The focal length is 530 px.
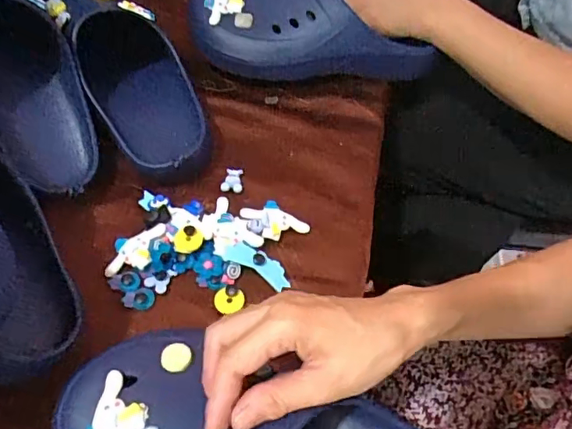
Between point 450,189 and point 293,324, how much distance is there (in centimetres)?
50.2

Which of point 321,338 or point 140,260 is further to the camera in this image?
point 140,260

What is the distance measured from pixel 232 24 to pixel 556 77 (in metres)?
0.334

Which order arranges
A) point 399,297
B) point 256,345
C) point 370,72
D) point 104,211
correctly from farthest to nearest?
point 370,72 > point 104,211 > point 399,297 > point 256,345

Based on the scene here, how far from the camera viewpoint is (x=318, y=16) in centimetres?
54.9

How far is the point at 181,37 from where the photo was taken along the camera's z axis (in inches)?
25.25

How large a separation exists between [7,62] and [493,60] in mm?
462

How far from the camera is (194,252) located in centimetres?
45.9

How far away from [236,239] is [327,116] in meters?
0.188

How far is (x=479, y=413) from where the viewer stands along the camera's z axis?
448 millimetres

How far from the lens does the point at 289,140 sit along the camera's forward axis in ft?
1.791

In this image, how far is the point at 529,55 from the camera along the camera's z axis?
53.3cm

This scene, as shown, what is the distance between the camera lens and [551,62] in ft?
1.726

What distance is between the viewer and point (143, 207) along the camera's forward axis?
490mm

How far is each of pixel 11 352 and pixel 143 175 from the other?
0.210 metres

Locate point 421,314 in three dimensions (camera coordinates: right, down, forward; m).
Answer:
(0.080, 0.060, 0.313)

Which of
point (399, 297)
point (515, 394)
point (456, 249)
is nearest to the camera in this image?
point (399, 297)

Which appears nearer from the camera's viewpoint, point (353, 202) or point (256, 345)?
point (256, 345)

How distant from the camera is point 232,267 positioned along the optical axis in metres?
0.455

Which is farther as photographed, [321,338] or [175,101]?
[175,101]

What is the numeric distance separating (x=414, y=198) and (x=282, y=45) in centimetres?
31.8

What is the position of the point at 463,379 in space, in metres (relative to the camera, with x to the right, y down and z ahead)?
(0.167, 0.155, 0.494)

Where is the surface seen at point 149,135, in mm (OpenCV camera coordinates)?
(-131, -76, 506)
